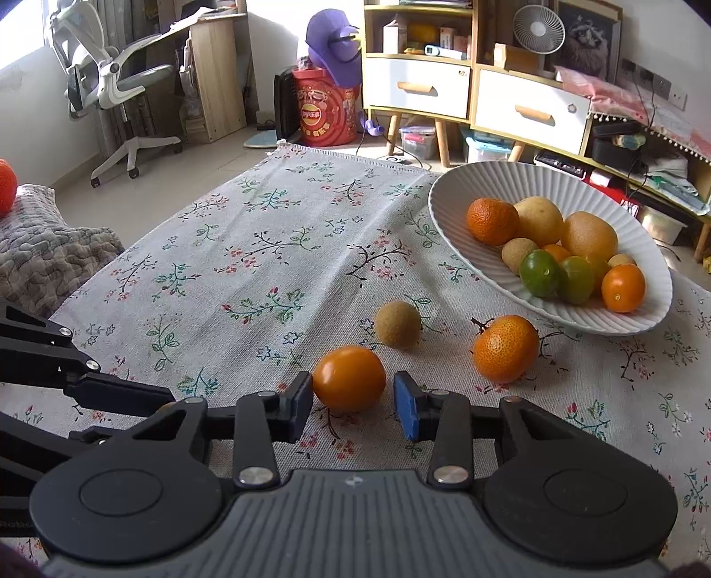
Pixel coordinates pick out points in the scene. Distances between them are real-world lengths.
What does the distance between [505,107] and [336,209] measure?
89.0 centimetres

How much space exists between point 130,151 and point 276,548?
188.7 cm

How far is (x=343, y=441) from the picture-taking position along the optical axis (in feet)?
0.478

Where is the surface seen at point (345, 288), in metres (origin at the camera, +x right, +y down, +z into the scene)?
(-0.005, -0.009, 0.214)

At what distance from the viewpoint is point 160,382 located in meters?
0.169

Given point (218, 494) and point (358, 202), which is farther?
point (358, 202)

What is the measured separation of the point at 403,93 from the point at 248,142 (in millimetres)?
773

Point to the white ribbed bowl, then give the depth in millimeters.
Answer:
(449, 187), 246 millimeters

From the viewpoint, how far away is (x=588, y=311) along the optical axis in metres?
0.168

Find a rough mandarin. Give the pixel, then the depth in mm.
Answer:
[505,348], 148 mm

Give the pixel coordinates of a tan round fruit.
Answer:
(397, 323)

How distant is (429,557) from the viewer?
0.113 feet

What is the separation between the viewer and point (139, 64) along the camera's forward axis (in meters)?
1.307

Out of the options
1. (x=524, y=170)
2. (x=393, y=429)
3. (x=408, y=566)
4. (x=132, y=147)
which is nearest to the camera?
(x=408, y=566)

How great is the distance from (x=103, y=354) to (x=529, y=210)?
12.52 inches

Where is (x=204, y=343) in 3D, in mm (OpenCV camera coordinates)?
(-91, 25, 188)

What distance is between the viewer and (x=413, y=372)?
176 millimetres

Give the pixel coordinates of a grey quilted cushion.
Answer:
(40,254)

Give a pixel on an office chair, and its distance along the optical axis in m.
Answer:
[111,89], 0.923 m

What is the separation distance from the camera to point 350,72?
1.019 m

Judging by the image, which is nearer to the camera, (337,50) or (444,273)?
(444,273)

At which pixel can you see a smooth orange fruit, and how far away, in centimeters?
(349, 378), 14.7 centimeters

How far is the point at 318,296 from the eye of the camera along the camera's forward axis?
208mm
